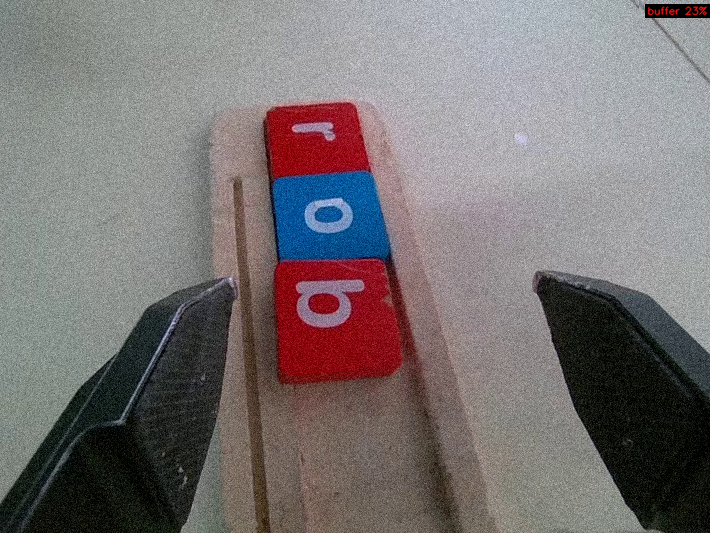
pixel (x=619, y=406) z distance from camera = 0.070 m.
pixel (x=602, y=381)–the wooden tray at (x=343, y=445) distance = 0.057 m.
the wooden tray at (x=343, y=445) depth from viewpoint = 0.102 m.
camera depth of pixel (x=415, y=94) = 0.162 m.
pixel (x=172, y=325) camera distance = 0.069 m.
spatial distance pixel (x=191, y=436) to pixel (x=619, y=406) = 0.070 m.
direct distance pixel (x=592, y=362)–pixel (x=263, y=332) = 0.075 m.
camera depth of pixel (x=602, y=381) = 0.075 m.
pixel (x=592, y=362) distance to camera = 0.077 m.
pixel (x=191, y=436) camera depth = 0.071 m.
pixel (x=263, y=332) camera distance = 0.113 m.
